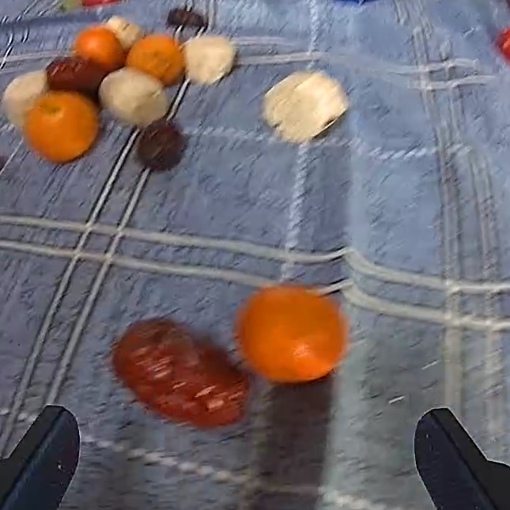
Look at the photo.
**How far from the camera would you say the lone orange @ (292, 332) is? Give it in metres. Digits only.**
0.138

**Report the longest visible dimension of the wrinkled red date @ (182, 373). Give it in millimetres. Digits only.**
45

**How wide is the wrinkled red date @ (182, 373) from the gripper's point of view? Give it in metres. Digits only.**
0.029

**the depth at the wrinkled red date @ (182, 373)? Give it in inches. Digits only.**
5.5

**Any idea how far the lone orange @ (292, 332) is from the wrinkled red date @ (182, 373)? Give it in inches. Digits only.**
1.4

